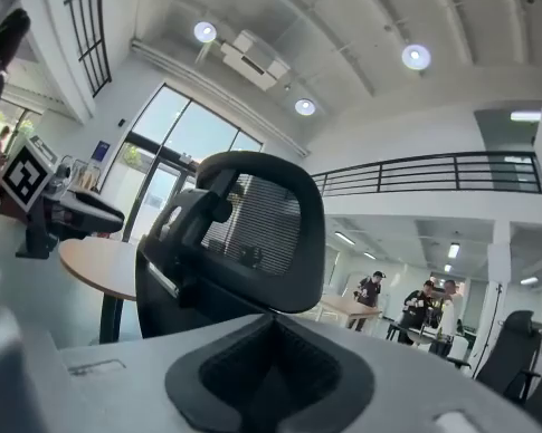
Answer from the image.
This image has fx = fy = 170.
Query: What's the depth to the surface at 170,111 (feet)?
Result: From where the picture was taken, the surface at 170,111 is about 12.1 feet away.
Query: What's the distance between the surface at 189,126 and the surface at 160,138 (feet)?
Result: The straight-line distance between the surface at 189,126 and the surface at 160,138 is 2.8 feet.
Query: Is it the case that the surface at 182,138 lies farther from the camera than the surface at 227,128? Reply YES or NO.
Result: NO
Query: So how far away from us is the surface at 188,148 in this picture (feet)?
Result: The camera is separated from the surface at 188,148 by 13.4 feet.
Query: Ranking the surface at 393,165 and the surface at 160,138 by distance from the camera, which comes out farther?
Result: Measured from the camera, the farther of the surface at 393,165 and the surface at 160,138 is the surface at 160,138.
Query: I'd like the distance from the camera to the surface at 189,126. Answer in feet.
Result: The distance between the lens and the surface at 189,126 is 13.3 feet.
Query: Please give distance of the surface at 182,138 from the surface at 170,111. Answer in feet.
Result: The real-world distance between the surface at 182,138 and the surface at 170,111 is approximately 2.8 feet.
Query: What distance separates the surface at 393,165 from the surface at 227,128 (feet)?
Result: The actual distance between the surface at 393,165 and the surface at 227,128 is close to 14.6 feet.
